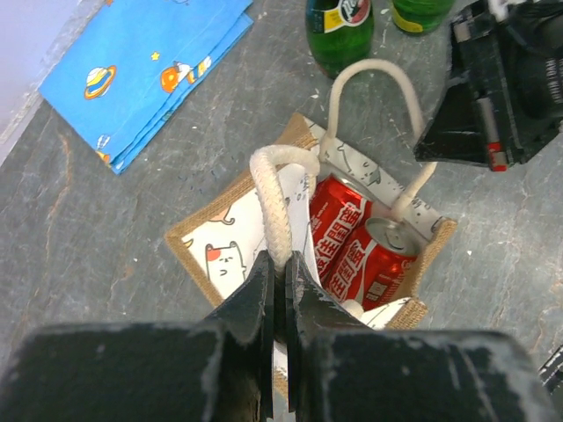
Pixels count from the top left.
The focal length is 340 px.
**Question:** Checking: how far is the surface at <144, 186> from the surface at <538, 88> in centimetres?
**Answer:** 42.4

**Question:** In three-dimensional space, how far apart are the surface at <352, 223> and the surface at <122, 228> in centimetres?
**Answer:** 31.0

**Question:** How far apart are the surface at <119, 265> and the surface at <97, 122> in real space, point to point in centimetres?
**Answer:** 19.5

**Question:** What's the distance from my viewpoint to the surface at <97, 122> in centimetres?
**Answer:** 46.1

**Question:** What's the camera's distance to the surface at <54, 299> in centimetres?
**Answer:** 47.6

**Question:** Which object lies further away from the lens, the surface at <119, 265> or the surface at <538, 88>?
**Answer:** surface at <119, 265>

